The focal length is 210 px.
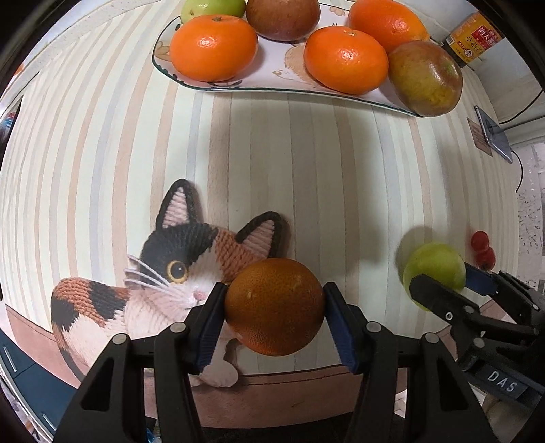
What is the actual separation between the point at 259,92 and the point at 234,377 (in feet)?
0.74

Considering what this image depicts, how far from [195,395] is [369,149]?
25.7 cm

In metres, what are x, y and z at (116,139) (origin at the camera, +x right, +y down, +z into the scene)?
(-0.132, -0.077, 0.126)

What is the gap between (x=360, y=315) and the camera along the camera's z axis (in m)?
0.08

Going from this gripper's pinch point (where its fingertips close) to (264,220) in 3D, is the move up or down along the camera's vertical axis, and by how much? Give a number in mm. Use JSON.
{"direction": "up", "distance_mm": 42}

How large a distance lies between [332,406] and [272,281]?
16.8 cm

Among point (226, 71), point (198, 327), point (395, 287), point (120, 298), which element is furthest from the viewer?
point (395, 287)

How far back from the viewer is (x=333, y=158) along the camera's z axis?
0.476 feet

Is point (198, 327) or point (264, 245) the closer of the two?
point (198, 327)

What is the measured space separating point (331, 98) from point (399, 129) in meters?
0.07

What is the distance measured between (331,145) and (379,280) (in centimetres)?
11.2

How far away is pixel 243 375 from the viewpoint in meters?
0.14

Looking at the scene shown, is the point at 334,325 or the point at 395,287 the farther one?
the point at 395,287

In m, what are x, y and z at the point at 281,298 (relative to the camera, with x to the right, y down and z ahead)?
(0.003, 0.029, 0.088)

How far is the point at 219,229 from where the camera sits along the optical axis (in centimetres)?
13.6

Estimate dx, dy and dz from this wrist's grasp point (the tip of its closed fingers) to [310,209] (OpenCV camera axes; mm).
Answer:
(25, -50, 12)

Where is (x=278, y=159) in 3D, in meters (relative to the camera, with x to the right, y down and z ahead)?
(0.003, -0.050, 0.141)

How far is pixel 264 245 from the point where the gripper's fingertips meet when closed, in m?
0.03

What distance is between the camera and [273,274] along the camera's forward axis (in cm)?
9.4

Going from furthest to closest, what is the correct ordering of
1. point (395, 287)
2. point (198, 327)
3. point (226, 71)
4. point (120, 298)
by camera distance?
point (395, 287)
point (120, 298)
point (226, 71)
point (198, 327)

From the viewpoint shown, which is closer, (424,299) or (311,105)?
(424,299)

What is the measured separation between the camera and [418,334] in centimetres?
15.6

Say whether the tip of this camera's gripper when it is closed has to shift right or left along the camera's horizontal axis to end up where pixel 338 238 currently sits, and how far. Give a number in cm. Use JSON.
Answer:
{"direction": "right", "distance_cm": 4.6}

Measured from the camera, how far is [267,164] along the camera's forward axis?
0.14m

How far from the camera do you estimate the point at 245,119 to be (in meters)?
0.14

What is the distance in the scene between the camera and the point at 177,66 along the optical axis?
9.5 centimetres
